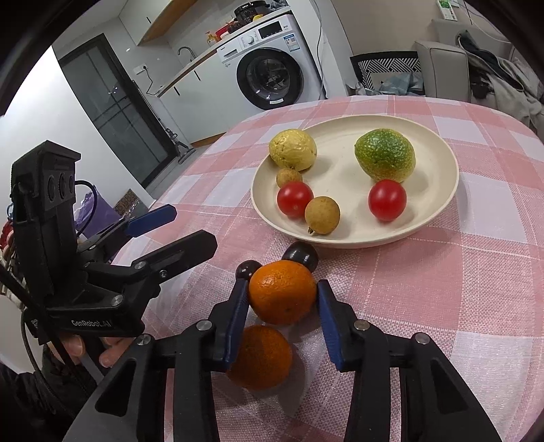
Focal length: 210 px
Which sits further from the lens, the nearer-to-plate orange or the spot at (361,71)?
=> The spot at (361,71) is further.
How much farther off is the spot at (328,73) than the yellow fruit near (292,148)?
=> The spot at (328,73) is farther by 738 millimetres.
Is the camera more than 250 millimetres away from the green fruit near (385,155)? Reply YES or NO.
=> NO
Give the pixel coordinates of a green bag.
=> I can't spot any green bag.
